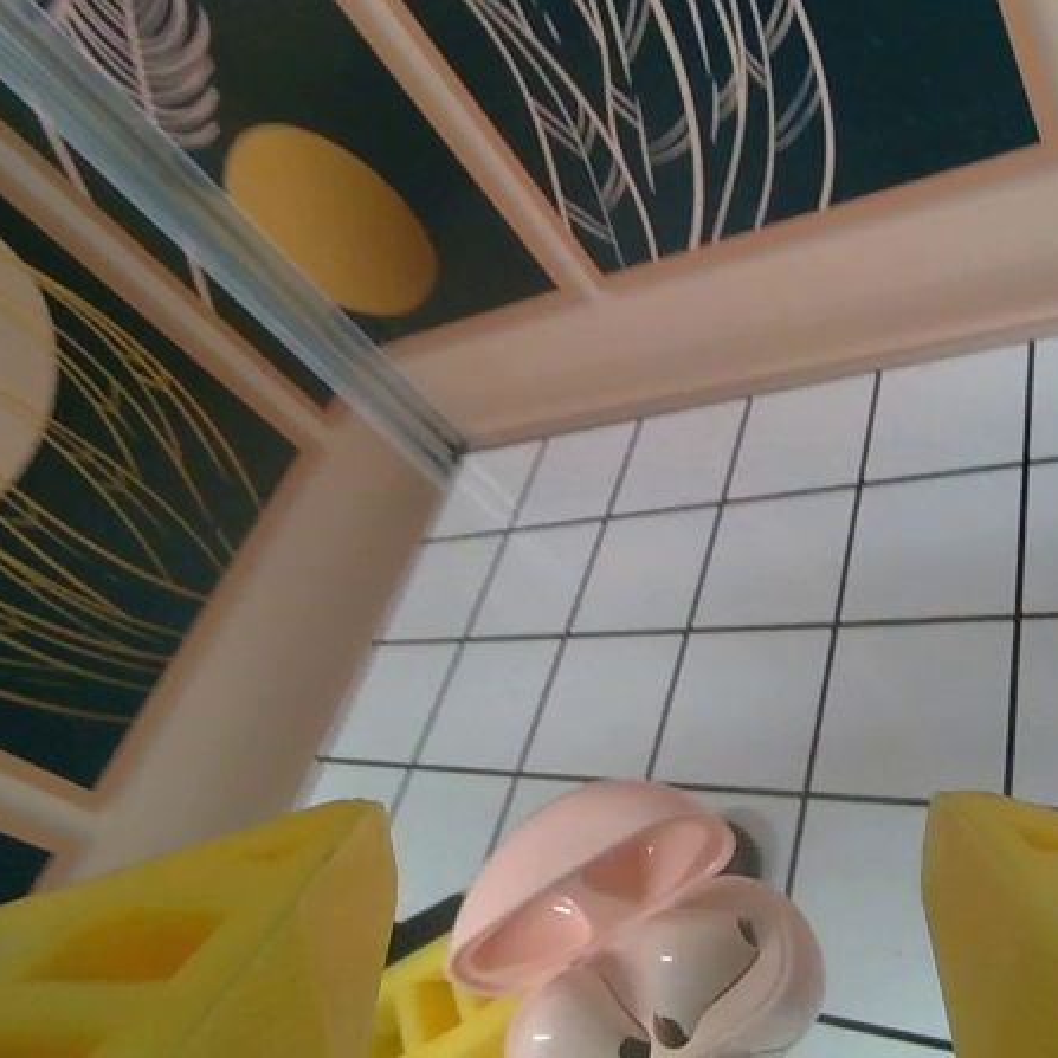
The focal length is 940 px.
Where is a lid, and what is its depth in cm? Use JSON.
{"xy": [607, 855], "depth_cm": 13.9}
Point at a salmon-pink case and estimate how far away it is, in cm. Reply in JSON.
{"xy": [602, 914], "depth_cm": 13.7}
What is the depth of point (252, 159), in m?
0.697
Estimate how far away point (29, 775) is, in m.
0.612
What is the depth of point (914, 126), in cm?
52.7
